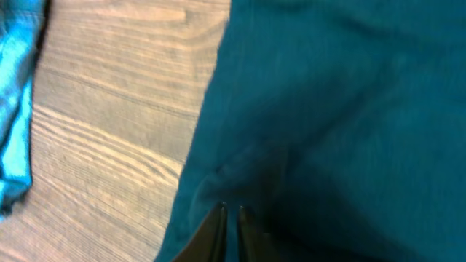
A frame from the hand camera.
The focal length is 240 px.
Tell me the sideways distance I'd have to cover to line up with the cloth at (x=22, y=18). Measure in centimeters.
left 20
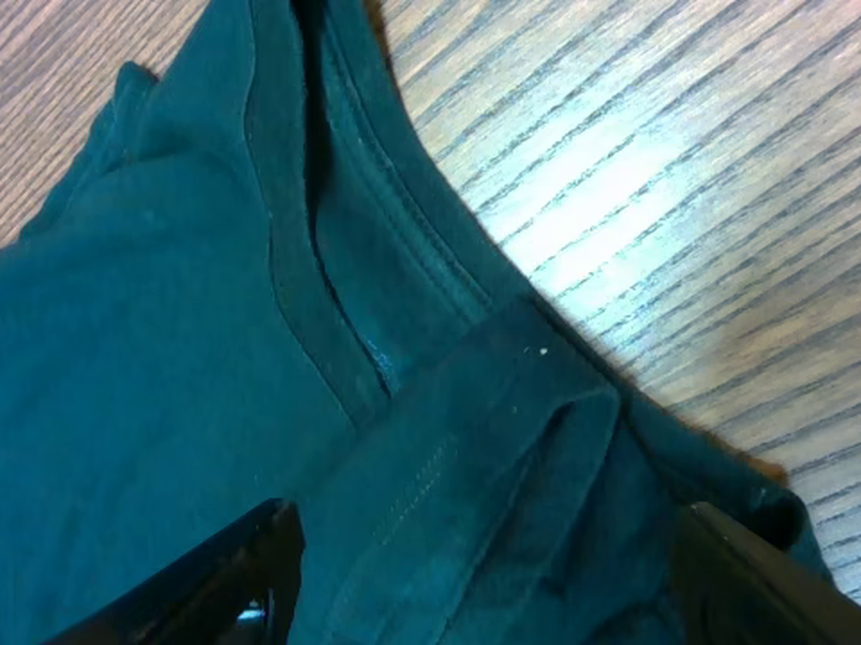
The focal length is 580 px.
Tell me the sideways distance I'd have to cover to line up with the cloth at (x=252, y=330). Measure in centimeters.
left 7
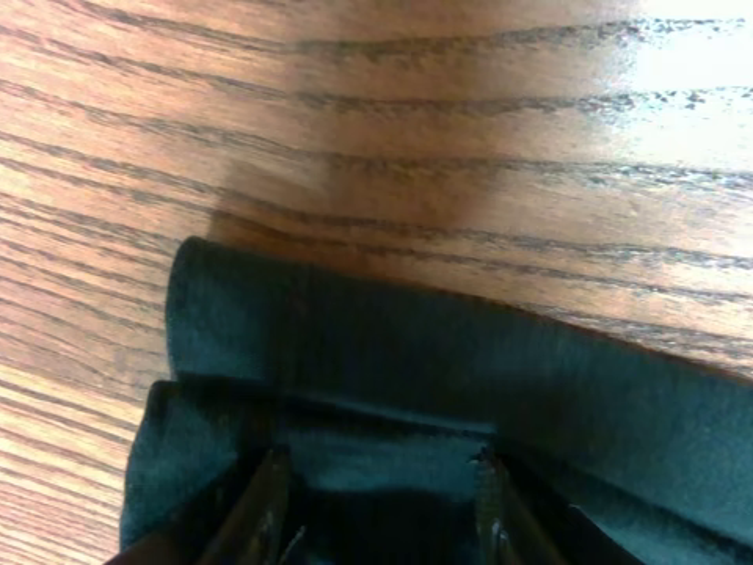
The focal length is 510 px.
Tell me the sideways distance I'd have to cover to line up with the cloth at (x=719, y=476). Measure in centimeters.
right 6
